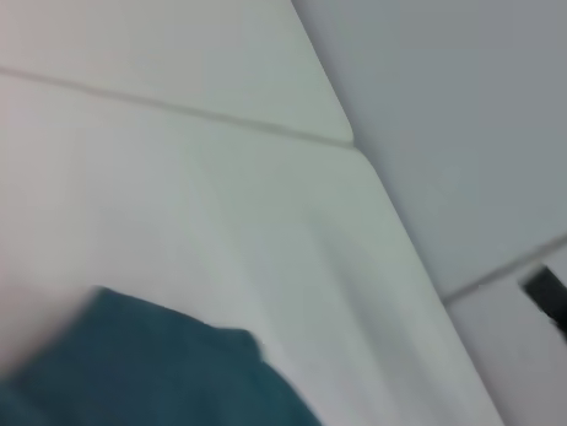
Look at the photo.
**Find the distance between pixel 495,116 and the camera.
A) 31.8 centimeters B) 46.7 centimeters C) 68.6 centimeters**
C)

**Compute the depth of pixel 176,387 in camera coordinates.
A) 64.3 centimeters B) 111.6 centimeters C) 37.0 centimeters D) 193.7 centimeters**
C)

**Give an estimate of the distance between pixel 212,282 and pixel 355,179.
A) 28.7 centimeters B) 17.6 centimeters**
A)

**What's the distance between pixel 176,387 and pixel 495,116?
A) 43.8 centimeters B) 26.2 centimeters**
A)

**Give the range difference of pixel 355,179 relative to pixel 331,298.
A) 40.5 centimeters B) 24.8 centimeters C) 66.4 centimeters D) 15.1 centimeters**
D)

**Depth to pixel 212,282, please.
A) 17.1 centimeters B) 44.0 centimeters C) 27.4 centimeters D) 10.6 centimeters**
B)

